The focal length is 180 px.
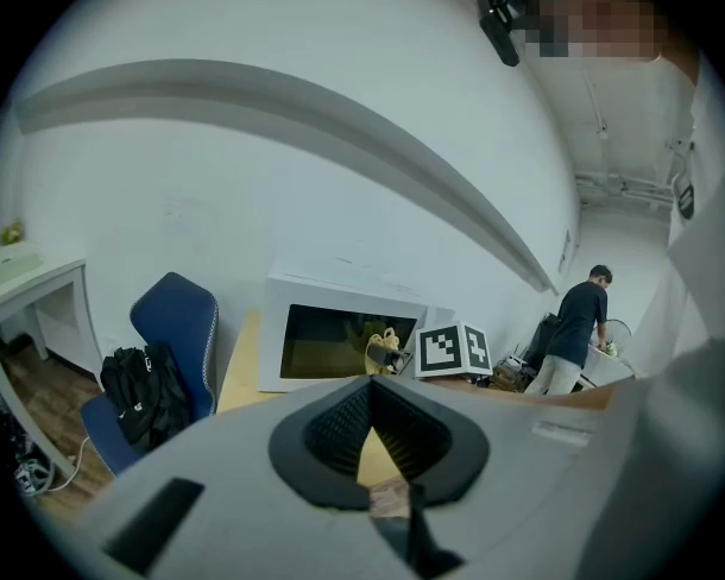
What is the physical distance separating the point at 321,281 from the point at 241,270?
0.47 meters

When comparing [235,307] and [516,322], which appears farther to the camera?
[516,322]

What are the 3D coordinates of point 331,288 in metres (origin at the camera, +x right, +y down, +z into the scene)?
(-0.051, -0.003, 0.288)

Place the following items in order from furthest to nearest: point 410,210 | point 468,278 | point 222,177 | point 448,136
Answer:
point 468,278 > point 410,210 > point 448,136 > point 222,177

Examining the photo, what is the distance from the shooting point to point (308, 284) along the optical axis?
10.67 inches

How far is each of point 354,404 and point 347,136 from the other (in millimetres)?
809

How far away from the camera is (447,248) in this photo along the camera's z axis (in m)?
0.91

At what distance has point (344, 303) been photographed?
30.6 centimetres

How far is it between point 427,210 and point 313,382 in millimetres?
839

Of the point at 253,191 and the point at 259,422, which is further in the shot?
the point at 253,191

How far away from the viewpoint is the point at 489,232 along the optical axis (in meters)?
1.01

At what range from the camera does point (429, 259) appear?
2.916 ft

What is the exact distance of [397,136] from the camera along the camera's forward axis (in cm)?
51.9

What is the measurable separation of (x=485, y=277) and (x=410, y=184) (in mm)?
877

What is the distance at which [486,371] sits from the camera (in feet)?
0.61

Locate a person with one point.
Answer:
[574, 326]

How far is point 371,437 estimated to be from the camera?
11.64 inches

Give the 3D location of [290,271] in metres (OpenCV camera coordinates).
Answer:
(-0.126, -0.032, 0.301)
